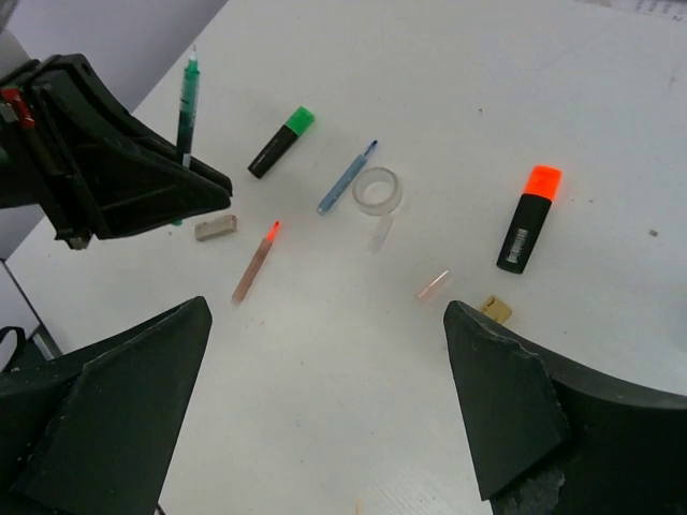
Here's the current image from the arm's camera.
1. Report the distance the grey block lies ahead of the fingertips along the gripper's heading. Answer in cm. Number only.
27.8
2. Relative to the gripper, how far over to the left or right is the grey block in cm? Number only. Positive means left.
+15.2
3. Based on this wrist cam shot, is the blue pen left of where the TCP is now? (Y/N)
N
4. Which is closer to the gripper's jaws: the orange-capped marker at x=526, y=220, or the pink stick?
orange-capped marker
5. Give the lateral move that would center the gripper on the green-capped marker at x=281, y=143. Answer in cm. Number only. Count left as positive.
+7.4
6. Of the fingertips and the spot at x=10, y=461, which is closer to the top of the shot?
the fingertips
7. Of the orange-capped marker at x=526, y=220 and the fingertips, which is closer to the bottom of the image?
the fingertips
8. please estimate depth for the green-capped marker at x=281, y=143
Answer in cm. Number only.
52.3
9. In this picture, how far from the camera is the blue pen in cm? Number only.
47.6
